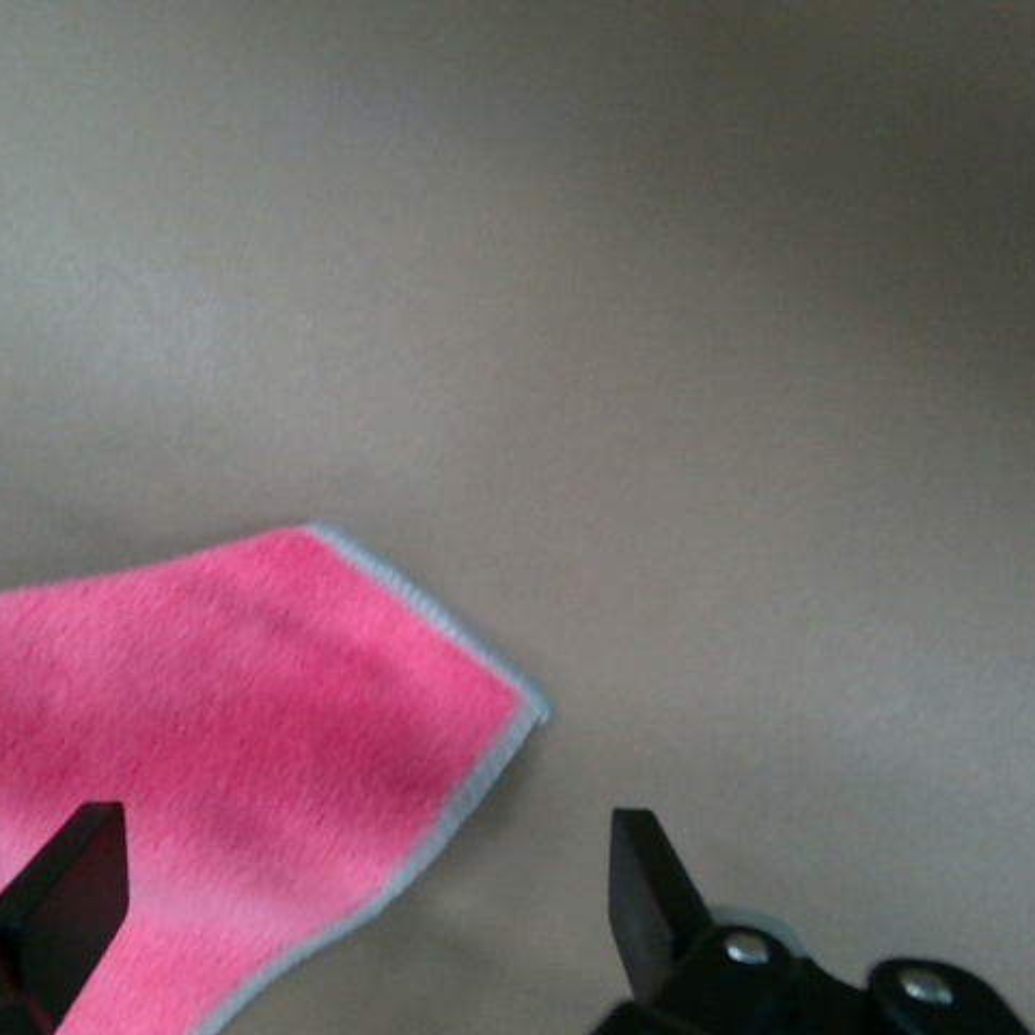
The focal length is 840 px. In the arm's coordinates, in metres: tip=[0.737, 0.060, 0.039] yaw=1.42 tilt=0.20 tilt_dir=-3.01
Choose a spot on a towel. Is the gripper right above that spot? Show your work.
Towel: at (294, 723)
Where the gripper would land: (392, 785)
Error right in the image ≈ -0.022 m
Error up in the image ≈ 0.015 m
Image right, in the arm's axes = (cos(yaw), sin(yaw)) = (cos(1.42), sin(1.42)) = (0.150, 0.989)
Image up, in the arm's axes = (-sin(yaw), cos(yaw)) = (-0.989, 0.150)
Move = error right · image right + error up · image up = -0.022 · (0.150, 0.989) + 0.015 · (-0.989, 0.150) = (-0.018, -0.020) m
New position = tip + move = (0.737, 0.060) + (-0.018, -0.020) = (0.719, 0.040) m
Length of the move = √((-0.018)² + (-0.020)²) = 0.027 m
Lined up (within 0.02 m)? 0.027 ≥ 0.02, so no
